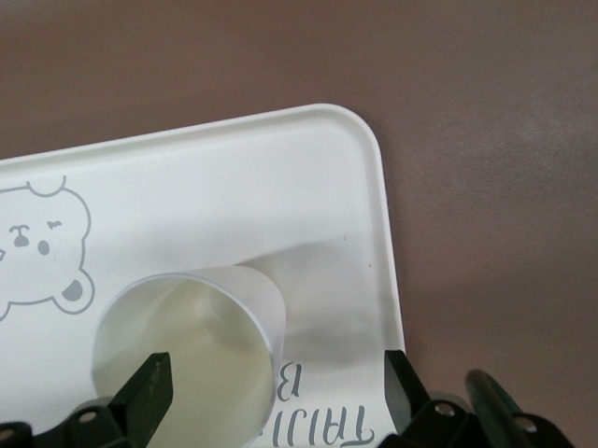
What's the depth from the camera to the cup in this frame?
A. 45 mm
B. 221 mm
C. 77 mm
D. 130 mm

B

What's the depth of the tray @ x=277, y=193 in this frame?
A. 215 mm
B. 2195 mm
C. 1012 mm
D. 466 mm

A

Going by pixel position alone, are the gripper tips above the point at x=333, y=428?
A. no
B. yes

B

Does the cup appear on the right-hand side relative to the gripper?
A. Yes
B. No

B

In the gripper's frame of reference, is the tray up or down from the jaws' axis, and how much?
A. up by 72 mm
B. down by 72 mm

A

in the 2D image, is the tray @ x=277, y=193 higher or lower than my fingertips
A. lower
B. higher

B

